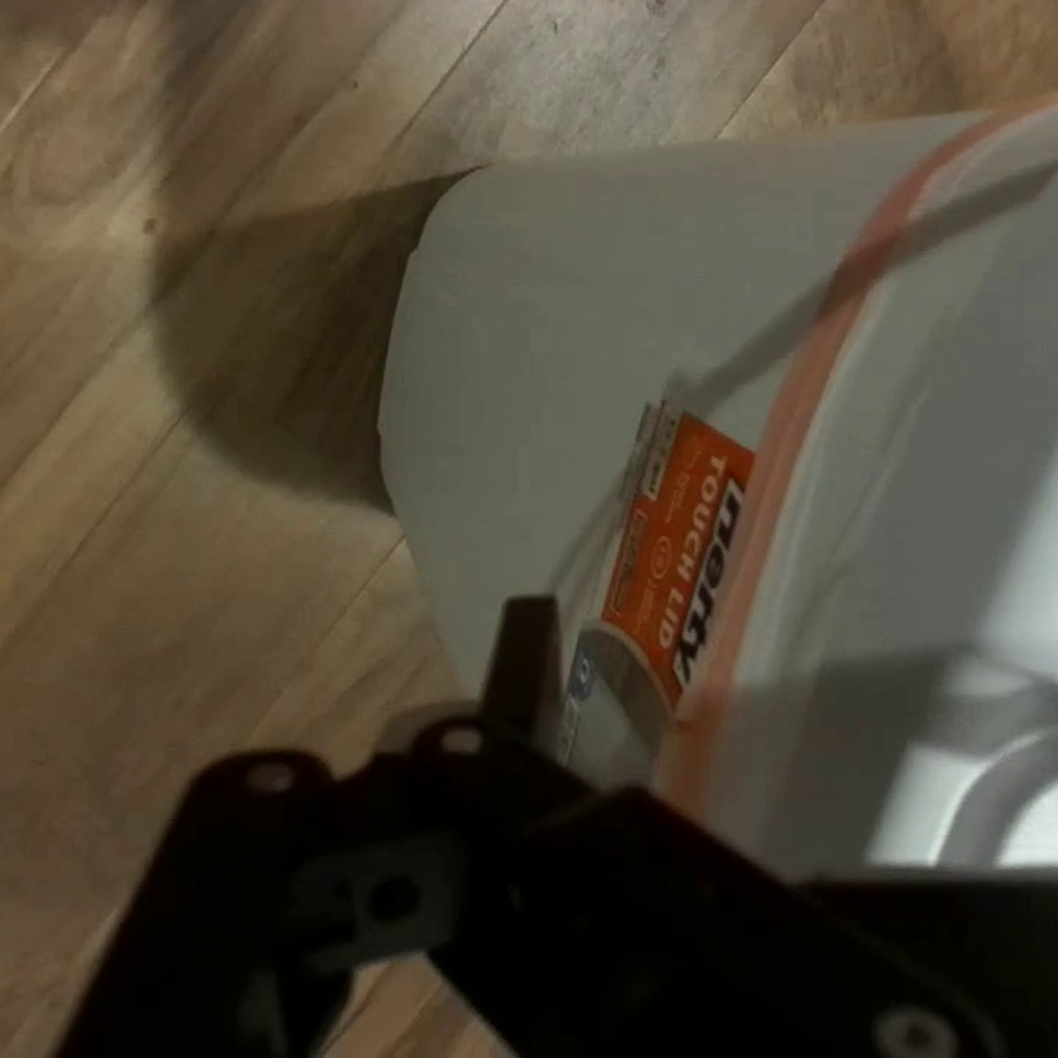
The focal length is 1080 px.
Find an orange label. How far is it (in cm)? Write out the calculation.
Location: (697, 465)
Edge pixels: (644, 658), (707, 425)
Apparent span = √((707 - 644)² + (658 - 425)²) = 241 px
True span ≈ 5.5 cm
Depth = focal length · true span / apparent span = 1080 · 5.5 / 241 = 24.6 cm
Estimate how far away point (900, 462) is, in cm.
15.8
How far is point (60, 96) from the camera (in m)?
0.562
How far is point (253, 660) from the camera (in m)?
0.699
